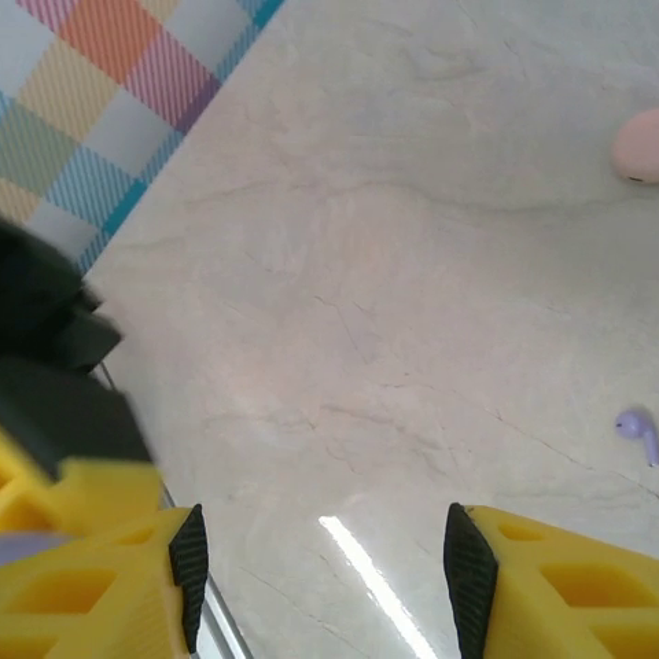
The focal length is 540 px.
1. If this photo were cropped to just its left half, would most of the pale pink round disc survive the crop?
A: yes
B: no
B
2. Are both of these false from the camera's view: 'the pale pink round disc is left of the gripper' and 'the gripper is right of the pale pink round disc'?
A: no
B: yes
B
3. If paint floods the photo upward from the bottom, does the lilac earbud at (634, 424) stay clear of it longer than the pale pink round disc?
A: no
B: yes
A
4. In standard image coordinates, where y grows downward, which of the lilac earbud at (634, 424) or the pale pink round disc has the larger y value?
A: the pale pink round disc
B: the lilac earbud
B
